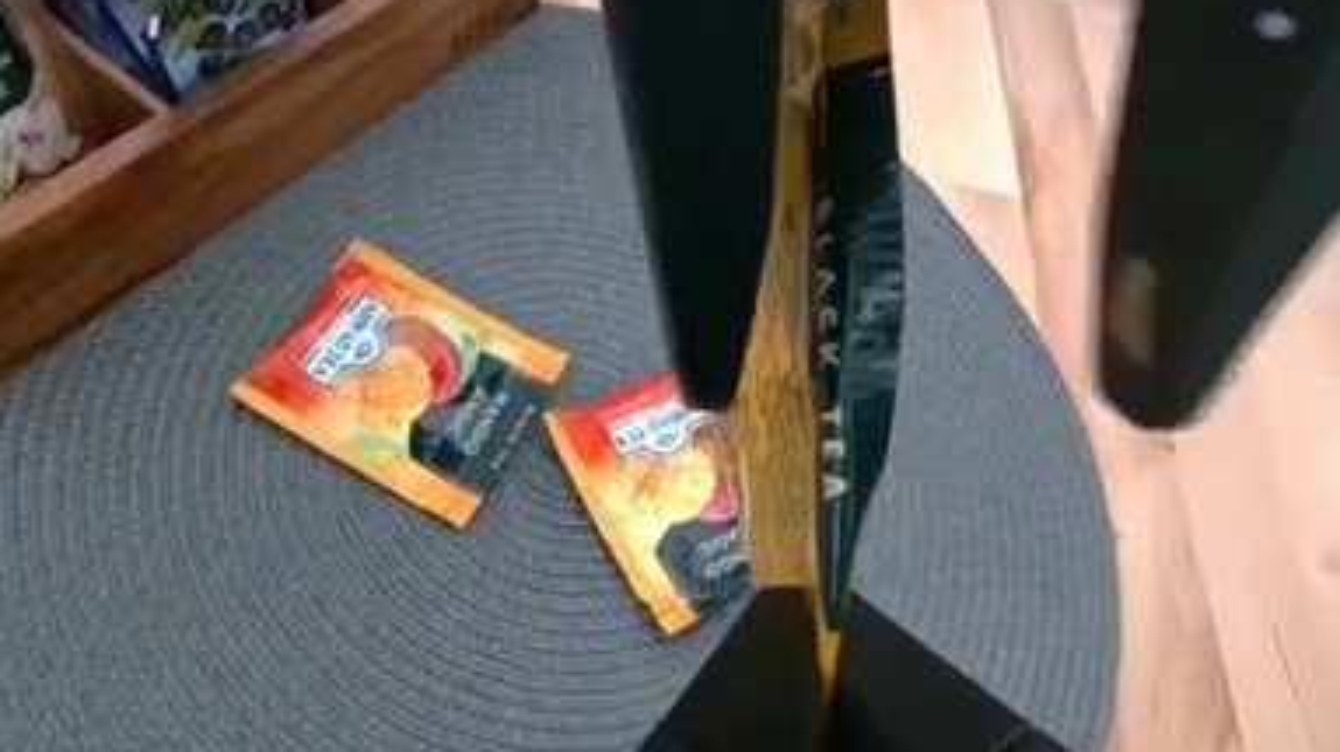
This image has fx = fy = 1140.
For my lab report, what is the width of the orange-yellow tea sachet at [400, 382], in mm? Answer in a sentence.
The width of the orange-yellow tea sachet at [400, 382] is 72mm.

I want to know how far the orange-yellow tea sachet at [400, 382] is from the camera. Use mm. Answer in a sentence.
Seen from the camera, the orange-yellow tea sachet at [400, 382] lies at a depth of 333mm.

